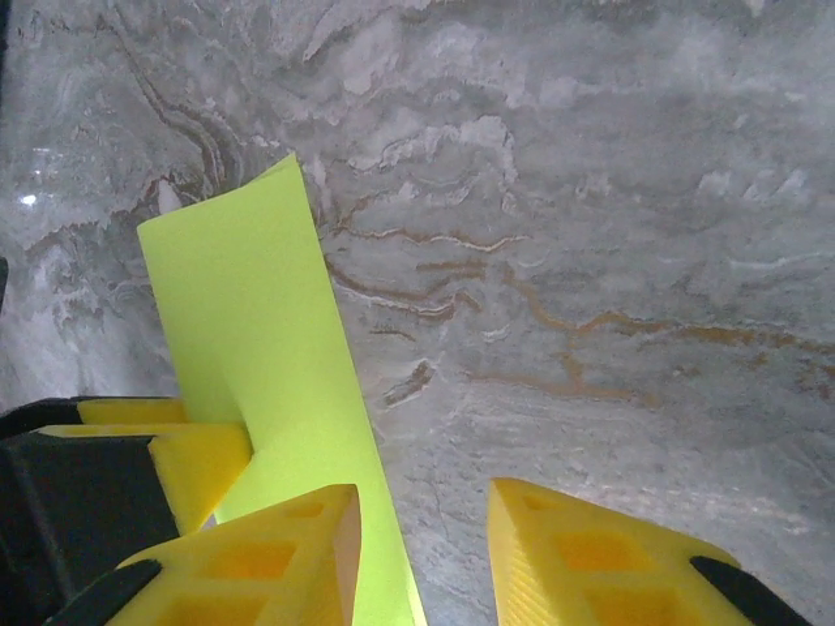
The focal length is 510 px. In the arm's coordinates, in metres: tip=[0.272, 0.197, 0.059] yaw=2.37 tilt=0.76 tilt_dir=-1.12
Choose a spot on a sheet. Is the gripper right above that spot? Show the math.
Sheet: pixel (248, 313)
Where the gripper would land: (542, 427)
Gap right in the picture ≈ -0.119 m
Gap up in the picture ≈ 0.016 m
Picture right, in the arm's axes = (cos(yaw), sin(yaw)) = (cos(2.37), sin(2.37)) = (-0.717, 0.697)
Picture up, in the arm's axes = (-sin(yaw), cos(yaw)) = (-0.697, -0.717)
Move = gap right × picture right + gap up × picture up = -0.119 × (-0.717, 0.697) + 0.016 × (-0.697, -0.717) = (0.074, -0.094) m
New position = tip + move = (0.272, 0.197) + (0.074, -0.094) = (0.346, 0.103) m
Length of the move = √(0.074² + (-0.094)²) = 0.120 m
Lined up (within 0.02 m)? 0.120 ≥ 0.02, so no
